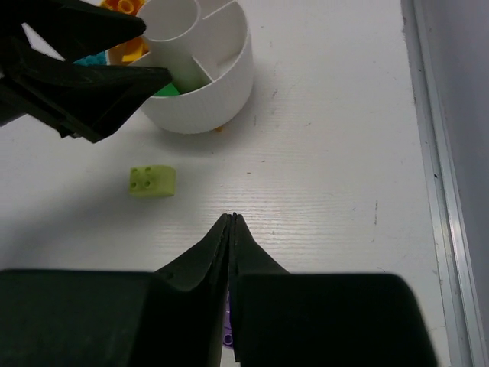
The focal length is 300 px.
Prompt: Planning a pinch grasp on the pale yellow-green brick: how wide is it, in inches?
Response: 1.4

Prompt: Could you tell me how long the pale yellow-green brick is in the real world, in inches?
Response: 2.0

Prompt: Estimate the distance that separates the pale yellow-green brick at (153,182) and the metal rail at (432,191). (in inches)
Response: 12.1

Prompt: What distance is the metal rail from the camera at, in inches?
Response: 12.7

